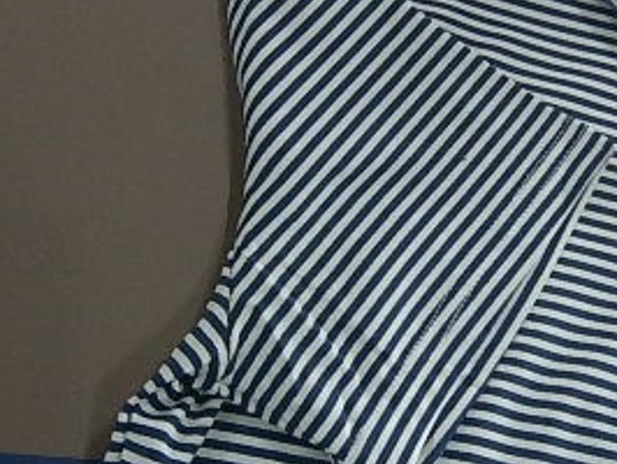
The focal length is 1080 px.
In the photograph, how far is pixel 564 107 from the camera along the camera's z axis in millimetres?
422

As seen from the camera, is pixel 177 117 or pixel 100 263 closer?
pixel 100 263

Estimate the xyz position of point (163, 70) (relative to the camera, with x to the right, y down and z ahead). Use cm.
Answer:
(-5.0, -5.7, 39.3)

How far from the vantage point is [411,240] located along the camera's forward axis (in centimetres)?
38.3

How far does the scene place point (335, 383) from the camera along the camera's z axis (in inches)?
13.95

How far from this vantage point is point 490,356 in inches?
14.72

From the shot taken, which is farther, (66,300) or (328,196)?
(328,196)

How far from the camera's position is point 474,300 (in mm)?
379

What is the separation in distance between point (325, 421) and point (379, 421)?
0.02m

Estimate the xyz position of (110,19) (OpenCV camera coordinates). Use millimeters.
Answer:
(-69, -74, 395)

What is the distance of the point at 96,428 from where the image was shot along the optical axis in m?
0.34

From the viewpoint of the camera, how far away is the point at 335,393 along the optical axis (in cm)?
35.3

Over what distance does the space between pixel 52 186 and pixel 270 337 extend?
0.09 meters

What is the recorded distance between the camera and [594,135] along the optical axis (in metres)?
0.41

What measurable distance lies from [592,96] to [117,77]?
0.602 feet

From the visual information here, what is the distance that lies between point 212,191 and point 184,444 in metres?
0.09

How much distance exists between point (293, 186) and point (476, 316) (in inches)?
3.10

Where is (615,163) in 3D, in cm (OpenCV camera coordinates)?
(12.1, -2.7, 41.7)

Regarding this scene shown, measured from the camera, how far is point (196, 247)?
37.3cm

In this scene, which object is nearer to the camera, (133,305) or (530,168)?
(133,305)

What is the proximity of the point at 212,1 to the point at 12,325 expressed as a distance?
0.14 metres
